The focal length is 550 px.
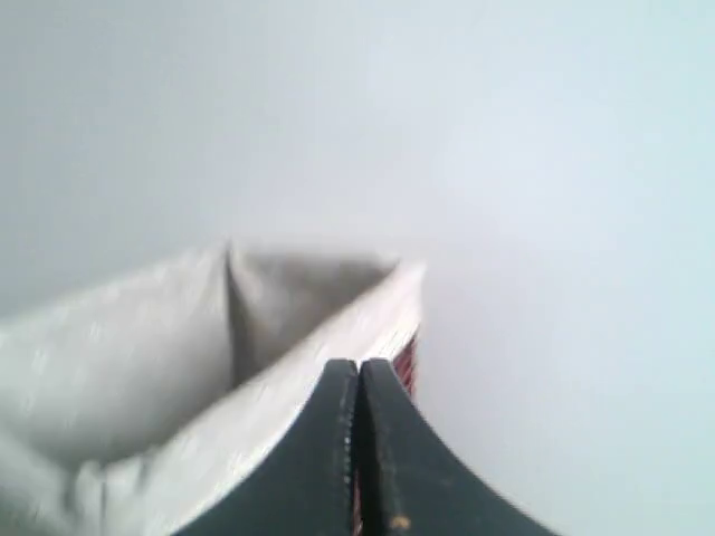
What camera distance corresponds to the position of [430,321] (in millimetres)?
532

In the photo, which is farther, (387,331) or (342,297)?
(342,297)

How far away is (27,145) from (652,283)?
617mm

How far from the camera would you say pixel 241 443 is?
0.28 metres

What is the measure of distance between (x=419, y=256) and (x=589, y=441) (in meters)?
0.24

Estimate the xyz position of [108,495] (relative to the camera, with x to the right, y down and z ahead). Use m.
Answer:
(-0.110, 0.112, 0.249)

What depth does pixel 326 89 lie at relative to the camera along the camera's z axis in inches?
18.92

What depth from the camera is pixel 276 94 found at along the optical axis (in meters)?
0.49

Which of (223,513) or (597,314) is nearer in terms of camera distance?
(223,513)

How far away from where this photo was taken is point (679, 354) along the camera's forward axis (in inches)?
18.55

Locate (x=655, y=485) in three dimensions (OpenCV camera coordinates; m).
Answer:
(0.279, 0.223, 0.517)

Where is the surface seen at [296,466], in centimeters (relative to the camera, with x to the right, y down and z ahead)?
(-0.8, 3.0, 7.6)

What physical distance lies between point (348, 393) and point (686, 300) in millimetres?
448

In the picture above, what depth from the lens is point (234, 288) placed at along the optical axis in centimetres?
55.4

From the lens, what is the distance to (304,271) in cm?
53.1

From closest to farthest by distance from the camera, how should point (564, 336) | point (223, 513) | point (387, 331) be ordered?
point (223, 513)
point (387, 331)
point (564, 336)

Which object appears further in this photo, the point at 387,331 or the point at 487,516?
the point at 387,331

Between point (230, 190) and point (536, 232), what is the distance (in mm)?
289

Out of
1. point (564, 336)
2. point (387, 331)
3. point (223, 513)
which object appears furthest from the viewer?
point (564, 336)

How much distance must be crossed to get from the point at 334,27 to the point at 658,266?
1.084 ft

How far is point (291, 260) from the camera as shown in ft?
1.75

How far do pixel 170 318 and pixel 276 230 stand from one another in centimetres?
12.9

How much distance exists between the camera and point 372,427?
89mm
